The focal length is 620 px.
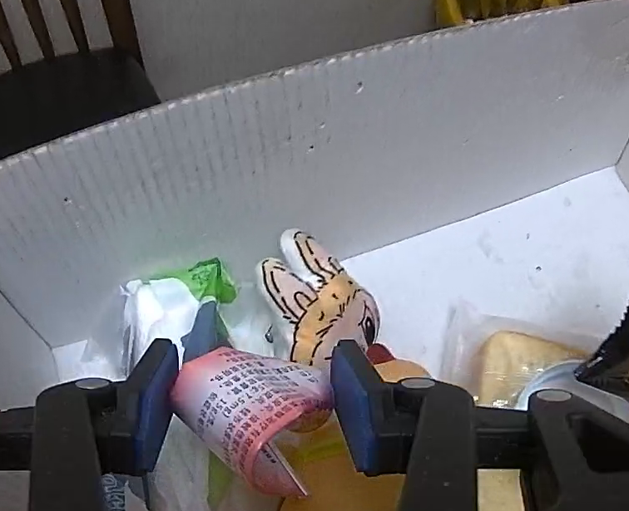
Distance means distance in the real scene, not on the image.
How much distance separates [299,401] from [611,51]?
6.92 inches

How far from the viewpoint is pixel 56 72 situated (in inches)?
31.90

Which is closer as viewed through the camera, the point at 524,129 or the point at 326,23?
the point at 524,129

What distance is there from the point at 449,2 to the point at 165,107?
1.039 meters

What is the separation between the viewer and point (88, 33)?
0.827 meters

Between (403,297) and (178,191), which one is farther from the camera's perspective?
(403,297)

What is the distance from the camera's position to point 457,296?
0.829 feet

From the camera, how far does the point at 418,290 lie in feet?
0.835

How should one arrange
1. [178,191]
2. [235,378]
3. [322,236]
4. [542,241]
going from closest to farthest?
[235,378] → [178,191] → [322,236] → [542,241]

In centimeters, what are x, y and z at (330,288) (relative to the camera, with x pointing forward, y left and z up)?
(21.3, -0.6, -1.1)

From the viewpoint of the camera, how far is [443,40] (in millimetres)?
178

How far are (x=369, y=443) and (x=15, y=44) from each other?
2.935 ft

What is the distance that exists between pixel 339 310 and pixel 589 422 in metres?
0.128

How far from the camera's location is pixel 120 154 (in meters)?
0.169

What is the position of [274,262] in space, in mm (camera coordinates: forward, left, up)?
(215, 14, -3)

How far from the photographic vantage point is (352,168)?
0.212 metres

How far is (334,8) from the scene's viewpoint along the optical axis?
3.565 feet

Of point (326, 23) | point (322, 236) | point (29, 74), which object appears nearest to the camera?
point (322, 236)

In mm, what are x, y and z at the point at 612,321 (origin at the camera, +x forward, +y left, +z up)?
(246, -129, -30)

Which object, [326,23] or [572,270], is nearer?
[572,270]

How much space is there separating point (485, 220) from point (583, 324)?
64 mm

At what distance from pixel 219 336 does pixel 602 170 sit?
0.205 metres

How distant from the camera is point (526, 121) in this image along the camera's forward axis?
0.227m
